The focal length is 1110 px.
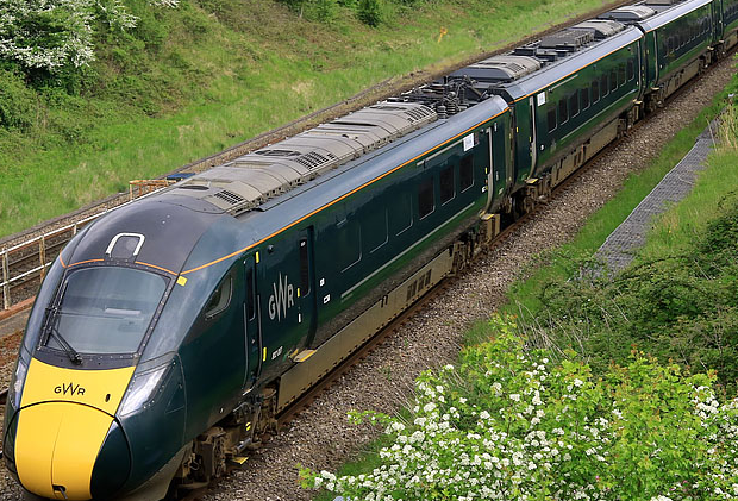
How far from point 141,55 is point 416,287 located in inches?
814

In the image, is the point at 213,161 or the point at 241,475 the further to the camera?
the point at 213,161

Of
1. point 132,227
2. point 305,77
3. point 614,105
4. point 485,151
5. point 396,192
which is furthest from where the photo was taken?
point 305,77

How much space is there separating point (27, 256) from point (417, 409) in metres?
17.8

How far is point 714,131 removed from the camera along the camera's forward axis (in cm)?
2946

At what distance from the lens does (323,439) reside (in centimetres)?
1538

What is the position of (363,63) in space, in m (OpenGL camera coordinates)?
(-0.19, 7.28, -43.33)

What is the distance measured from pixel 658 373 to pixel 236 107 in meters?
29.7

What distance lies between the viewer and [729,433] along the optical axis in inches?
309

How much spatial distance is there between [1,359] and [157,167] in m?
12.9

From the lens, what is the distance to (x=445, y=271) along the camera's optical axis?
839 inches

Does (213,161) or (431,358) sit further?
(213,161)

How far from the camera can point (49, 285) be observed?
13128 millimetres

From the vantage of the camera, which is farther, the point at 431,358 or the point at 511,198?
the point at 511,198

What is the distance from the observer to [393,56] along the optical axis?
44293 mm

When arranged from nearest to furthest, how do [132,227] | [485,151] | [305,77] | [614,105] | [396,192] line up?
[132,227]
[396,192]
[485,151]
[614,105]
[305,77]

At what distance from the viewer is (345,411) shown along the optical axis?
16268mm

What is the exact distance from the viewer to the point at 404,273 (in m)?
18.3

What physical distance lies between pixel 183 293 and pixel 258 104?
25.1 metres

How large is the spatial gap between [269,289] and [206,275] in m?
1.29

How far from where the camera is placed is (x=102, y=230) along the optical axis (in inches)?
524

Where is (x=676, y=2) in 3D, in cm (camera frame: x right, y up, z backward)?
(1069, 860, -3798)

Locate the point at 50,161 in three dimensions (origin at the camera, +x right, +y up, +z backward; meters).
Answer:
(-8.56, 2.41, -30.53)
